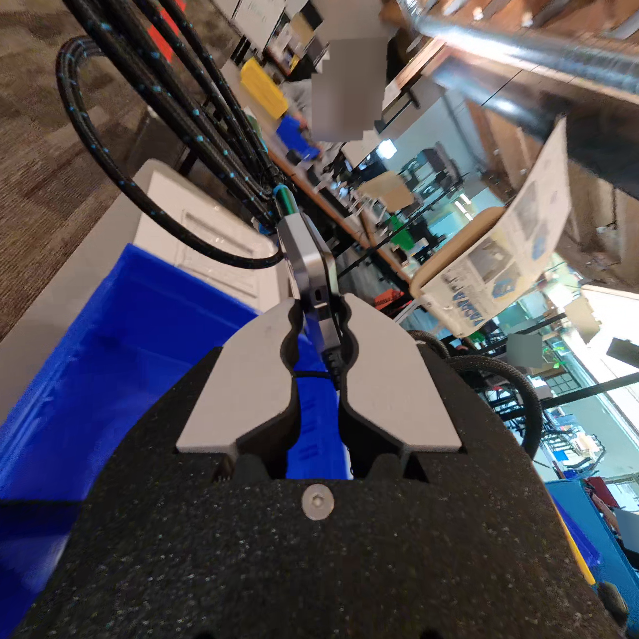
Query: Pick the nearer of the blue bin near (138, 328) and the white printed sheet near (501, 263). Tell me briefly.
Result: The nearer one is the blue bin.
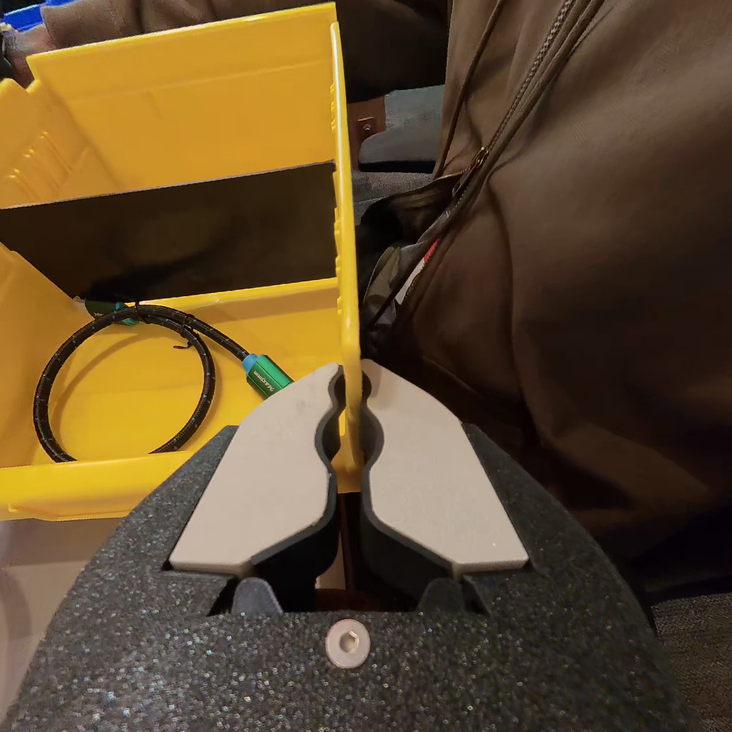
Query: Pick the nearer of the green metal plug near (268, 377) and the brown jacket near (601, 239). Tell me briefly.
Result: The nearer one is the brown jacket.
